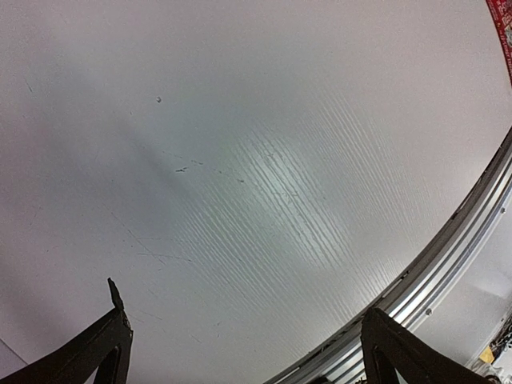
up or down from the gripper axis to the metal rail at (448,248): down
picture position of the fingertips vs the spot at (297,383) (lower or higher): higher
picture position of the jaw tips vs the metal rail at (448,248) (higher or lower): lower
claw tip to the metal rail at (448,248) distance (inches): 14.6
